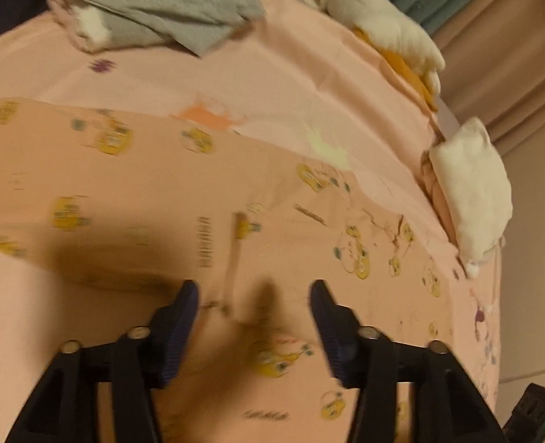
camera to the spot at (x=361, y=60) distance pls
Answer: Approximately 13.5 in.
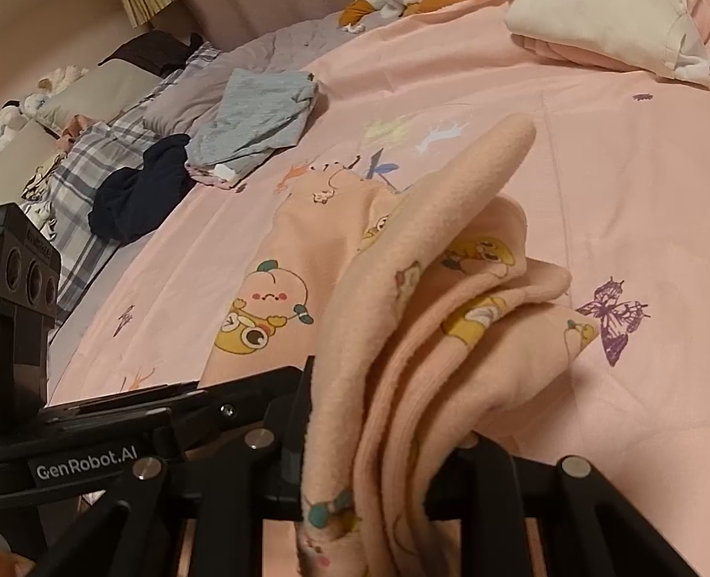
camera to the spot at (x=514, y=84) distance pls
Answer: Approximately 15.8 in.
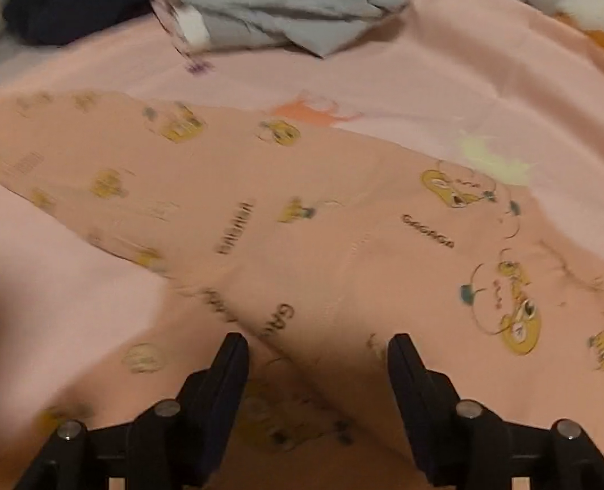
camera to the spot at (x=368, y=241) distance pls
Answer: Approximately 7.0 in.
